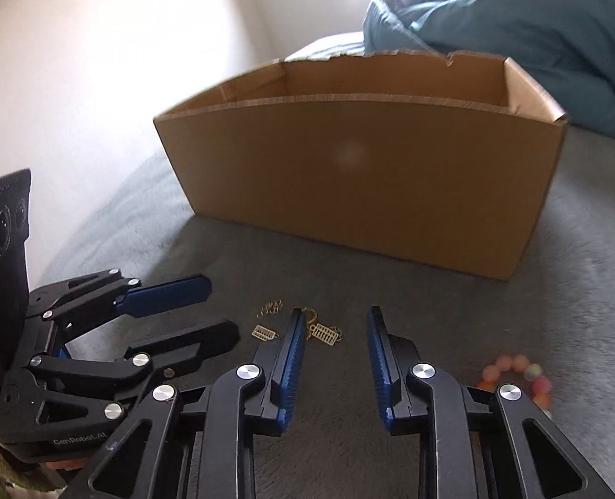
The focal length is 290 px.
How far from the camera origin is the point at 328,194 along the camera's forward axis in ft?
0.57

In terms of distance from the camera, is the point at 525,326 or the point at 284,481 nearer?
the point at 284,481

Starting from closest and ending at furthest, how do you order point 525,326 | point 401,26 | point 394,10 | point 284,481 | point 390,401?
point 390,401 → point 284,481 → point 525,326 → point 401,26 → point 394,10

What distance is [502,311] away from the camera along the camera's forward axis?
13.7cm

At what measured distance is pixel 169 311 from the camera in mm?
200

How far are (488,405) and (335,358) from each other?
9.6cm

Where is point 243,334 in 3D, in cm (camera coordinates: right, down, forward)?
(-4.1, 5.4, 17.4)

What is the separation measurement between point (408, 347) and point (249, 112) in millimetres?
147

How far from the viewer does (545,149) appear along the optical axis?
8.6 cm

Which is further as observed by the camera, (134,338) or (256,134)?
(134,338)

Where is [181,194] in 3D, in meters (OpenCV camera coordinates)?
(-0.156, -0.066, 0.323)

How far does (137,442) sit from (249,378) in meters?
0.04

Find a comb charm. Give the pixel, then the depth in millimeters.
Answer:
(326, 333), 162 millimeters

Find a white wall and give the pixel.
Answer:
(98, 82)

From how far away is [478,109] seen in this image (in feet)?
0.30

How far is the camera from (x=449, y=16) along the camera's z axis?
0.31m

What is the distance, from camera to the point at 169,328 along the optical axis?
0.19 m

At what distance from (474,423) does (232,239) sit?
0.22m

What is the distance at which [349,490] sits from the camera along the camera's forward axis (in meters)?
0.09
